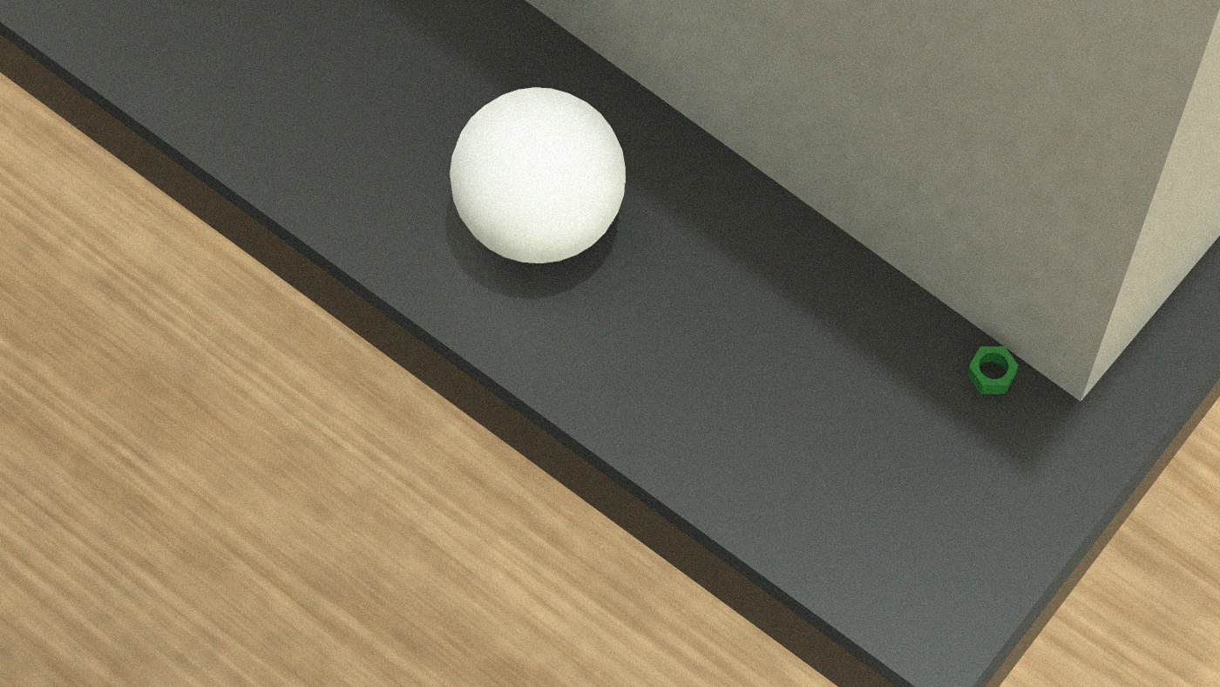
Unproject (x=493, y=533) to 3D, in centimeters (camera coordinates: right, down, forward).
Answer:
(-5.8, 9.4, 139.3)

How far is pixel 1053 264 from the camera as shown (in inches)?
23.25

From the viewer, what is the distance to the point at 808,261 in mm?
646

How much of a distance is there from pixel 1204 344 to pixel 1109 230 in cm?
8.5

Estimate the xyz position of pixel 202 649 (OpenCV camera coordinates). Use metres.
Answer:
(-0.200, 0.150, 1.369)

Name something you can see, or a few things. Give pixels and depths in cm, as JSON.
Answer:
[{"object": "ball", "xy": [538, 175], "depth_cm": 61.4}]

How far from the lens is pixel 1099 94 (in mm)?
526

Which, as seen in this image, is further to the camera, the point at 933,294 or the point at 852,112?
the point at 933,294

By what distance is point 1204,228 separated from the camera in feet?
2.04

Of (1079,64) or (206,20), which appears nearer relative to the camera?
(1079,64)

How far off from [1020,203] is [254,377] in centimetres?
89.1

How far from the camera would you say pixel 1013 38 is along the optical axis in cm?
53.2

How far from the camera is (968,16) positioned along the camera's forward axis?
53.8 cm

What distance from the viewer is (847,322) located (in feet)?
2.10

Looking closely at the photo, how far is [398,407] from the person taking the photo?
1422 millimetres

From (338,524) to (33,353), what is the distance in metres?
0.19

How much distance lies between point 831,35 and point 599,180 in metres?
0.07

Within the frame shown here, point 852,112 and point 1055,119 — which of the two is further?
point 852,112
